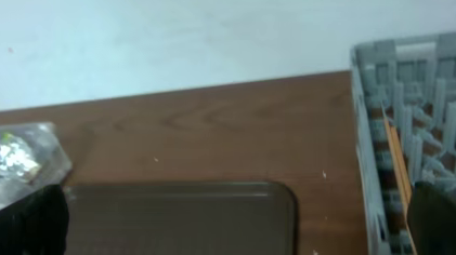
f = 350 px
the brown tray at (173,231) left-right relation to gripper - Left.
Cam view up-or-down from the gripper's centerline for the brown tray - Down.
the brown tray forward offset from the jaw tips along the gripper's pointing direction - 29.0 centimeters.
